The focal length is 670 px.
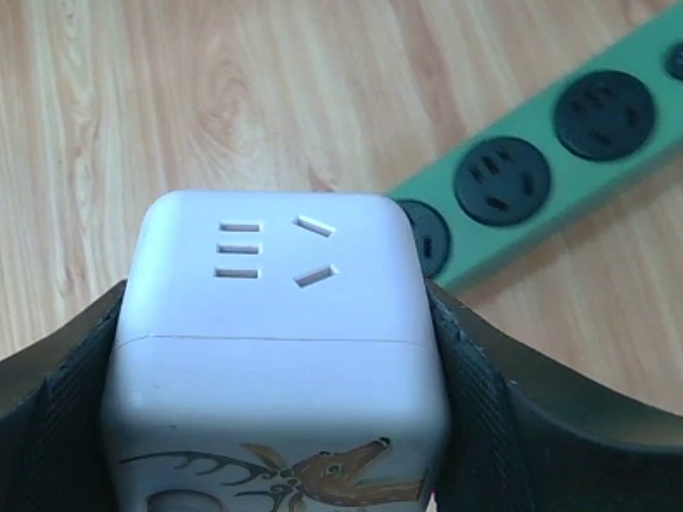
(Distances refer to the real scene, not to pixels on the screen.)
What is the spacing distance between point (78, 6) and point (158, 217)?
1.010 feet

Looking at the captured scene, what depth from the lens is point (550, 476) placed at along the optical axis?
79mm

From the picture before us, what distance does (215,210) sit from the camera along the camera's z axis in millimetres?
127

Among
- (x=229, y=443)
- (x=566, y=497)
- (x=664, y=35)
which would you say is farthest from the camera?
(x=664, y=35)

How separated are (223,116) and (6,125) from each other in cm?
14.1

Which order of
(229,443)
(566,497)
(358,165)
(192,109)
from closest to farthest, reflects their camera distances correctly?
(566,497) < (229,443) < (358,165) < (192,109)

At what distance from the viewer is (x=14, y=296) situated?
13.78 inches

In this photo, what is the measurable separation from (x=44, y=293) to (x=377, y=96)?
0.661 feet

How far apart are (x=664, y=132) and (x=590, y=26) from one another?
0.230ft

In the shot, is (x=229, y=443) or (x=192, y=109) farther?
(x=192, y=109)

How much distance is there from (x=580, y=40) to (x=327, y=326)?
0.239m

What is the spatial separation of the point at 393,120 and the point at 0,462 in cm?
26.0

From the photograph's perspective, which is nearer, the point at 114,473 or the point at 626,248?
the point at 114,473

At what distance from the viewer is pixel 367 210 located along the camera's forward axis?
12.9 cm

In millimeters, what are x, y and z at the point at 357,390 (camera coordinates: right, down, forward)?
(2, 19, 100)

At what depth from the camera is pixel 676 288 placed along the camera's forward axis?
0.269 m

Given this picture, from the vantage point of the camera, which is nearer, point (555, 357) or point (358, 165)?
point (555, 357)

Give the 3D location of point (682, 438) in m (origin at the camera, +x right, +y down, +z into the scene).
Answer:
(0.034, 0.018, 0.071)

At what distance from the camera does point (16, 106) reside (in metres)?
0.372

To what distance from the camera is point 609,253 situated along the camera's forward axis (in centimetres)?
27.7

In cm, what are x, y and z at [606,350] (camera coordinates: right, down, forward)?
(10.3, 3.6, 27.2)

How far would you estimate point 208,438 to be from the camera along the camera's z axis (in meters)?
0.097

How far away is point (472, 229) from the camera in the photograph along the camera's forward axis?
0.264 metres
